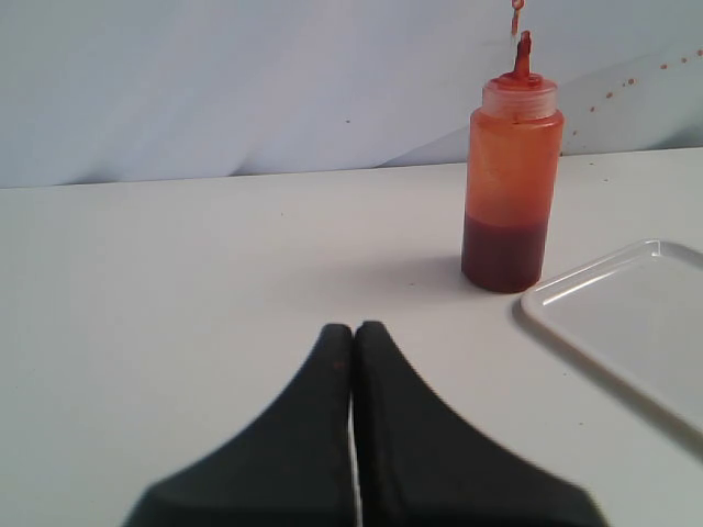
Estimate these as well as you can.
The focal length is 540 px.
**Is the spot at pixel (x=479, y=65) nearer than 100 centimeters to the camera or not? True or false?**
true

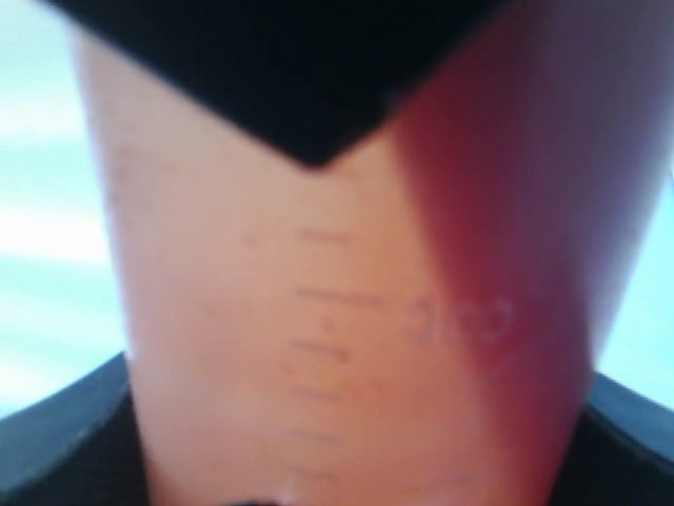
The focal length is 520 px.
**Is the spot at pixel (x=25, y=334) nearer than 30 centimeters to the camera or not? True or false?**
false

